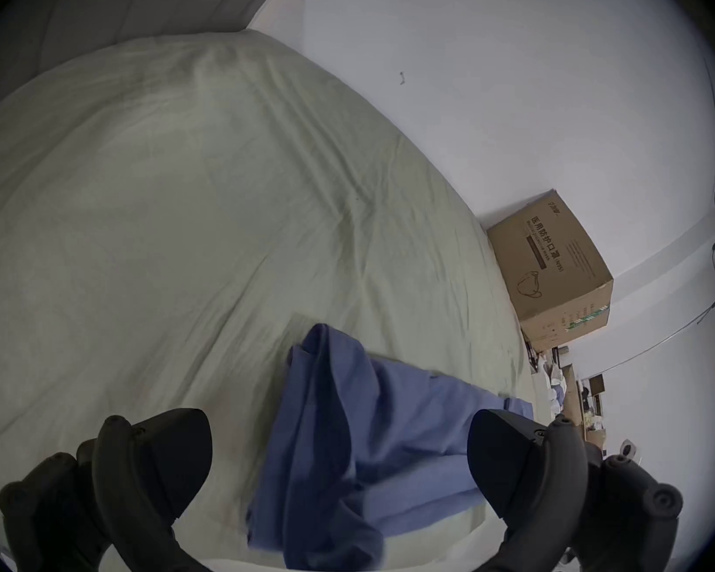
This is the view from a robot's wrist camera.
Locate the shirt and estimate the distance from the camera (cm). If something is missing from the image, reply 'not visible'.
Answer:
x=345, y=448, 13.2cm
